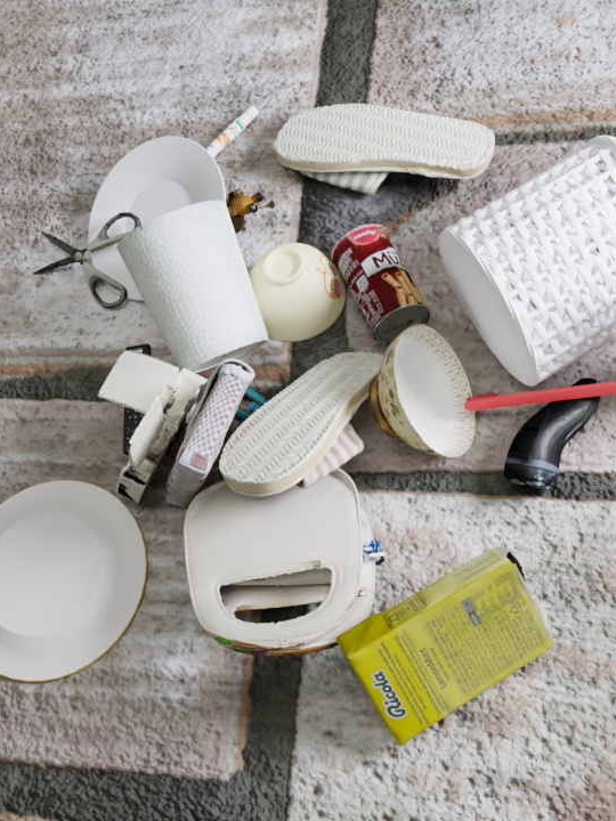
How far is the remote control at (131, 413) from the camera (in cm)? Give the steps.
Opposite edges: (131, 345), (127, 454)
Actual size across the view ≈ 12.7 cm
Apparent size = sqrt((131 - 127)^2 + (454 - 345)^2) = 109 px
Focal length ≈ 1050 px
Distance from the camera = focal length * actual size / apparent size = 1050 * 12.7 / 109 = 122.3 cm
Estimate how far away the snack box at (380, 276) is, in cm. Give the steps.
Opposite edges: (351, 230), (404, 329)
Actual size across the view ≈ 12.7 cm
Apparent size = sqrt((404 - 351)^2 + (329 - 230)^2) = 112 px
Distance from the camera = focal length * actual size / apparent size = 1050 * 12.7 / 112 = 119.1 cm
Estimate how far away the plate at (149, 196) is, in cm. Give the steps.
Opposite edges: (201, 144), (98, 268)
Actual size across the view ≈ 19.9 cm
Apparent size = sqrt((201 - 98)^2 + (268 - 144)^2) = 161 px
Distance from the camera = focal length * actual size / apparent size = 1050 * 19.9 / 161 = 129.8 cm
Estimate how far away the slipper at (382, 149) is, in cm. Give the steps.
Opposite edges: (277, 134), (486, 167)
Actual size across the view ≈ 25.6 cm
Apparent size = sqrt((486 - 277)^2 + (167 - 134)^2) = 212 px
Distance from the camera = focal length * actual size / apparent size = 1050 * 25.6 / 212 = 126.8 cm
